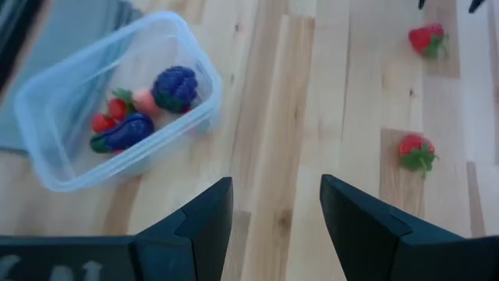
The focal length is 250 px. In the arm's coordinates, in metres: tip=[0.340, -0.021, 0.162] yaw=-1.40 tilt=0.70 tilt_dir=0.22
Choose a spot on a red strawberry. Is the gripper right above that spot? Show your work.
Red strawberry: pixel (416, 148)
Where the gripper would land: (268, 215)
Gap right in the image ≈ 0.147 m
Gap up in the image ≈ 0.060 m
Image right, in the arm's axes = (cos(yaw), sin(yaw)) = (cos(-1.40), sin(-1.40)) = (0.170, -0.985)
Image up, in the arm's axes = (-sin(yaw), cos(yaw)) = (0.985, 0.170)
Move = gap right × image right + gap up × image up = 0.147 × (0.170, -0.985) + 0.060 × (0.985, 0.170) = (0.084, -0.135) m
New position = tip + move = (0.340, -0.021) + (0.084, -0.135) = (0.424, -0.156) m
Length of the move = √(0.084² + (-0.135)²) = 0.159 m
Lined up (within 0.02 m)? 0.159 ≥ 0.02, so no
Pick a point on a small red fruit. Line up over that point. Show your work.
Small red fruit: pixel (103, 122)
Where the gripper would land: (268, 215)
Gap right in the image ≈ -0.187 m
Gap up in the image ≈ 0.101 m
Image right, in the arm's axes = (cos(yaw), sin(yaw)) = (cos(-1.40), sin(-1.40)) = (0.170, -0.985)
Image up, in the arm's axes = (-sin(yaw), cos(yaw)) = (0.985, 0.170)
Move = gap right × image right + gap up × image up = -0.187 × (0.170, -0.985) + 0.101 × (0.985, 0.170) = (0.068, 0.201) m
New position = tip + move = (0.340, -0.021) + (0.068, 0.201) = (0.408, 0.180) m
Length of the move = √(0.068² + 0.201²) = 0.212 m
Lined up already (within 0.02 m)? 0.212 ≥ 0.02, so no
